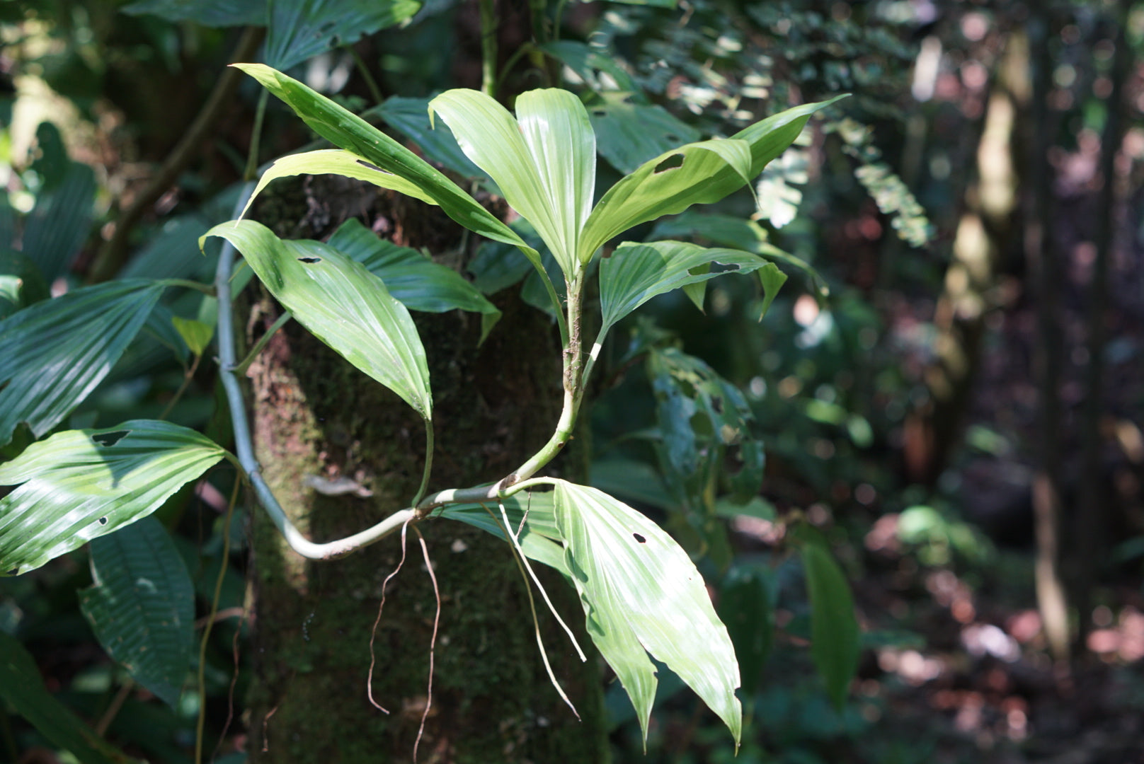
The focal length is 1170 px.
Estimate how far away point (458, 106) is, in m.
0.675
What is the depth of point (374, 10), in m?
0.927
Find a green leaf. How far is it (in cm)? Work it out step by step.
Pixel: (382, 153)
Edges: (233, 64), (538, 256)
Span in the image = √((538 - 233)² + (256 - 64)²) = 360 px
Actual span ≈ 20.6 cm
Distance from the camera = focal length · actual span / span in the image = 1170 · 20.6 / 360 = 67.0 cm
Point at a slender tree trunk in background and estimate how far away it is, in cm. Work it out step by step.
Pixel: (1043, 346)
Edges: (1034, 3), (1062, 662)
Span in the image = √((1062 - 1034)² + (662 - 3)²) = 660 px
Actual span ≈ 152.8 cm
Distance from the camera = focal length · actual span / span in the image = 1170 · 152.8 / 660 = 270.9 cm
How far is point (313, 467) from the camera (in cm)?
90.5
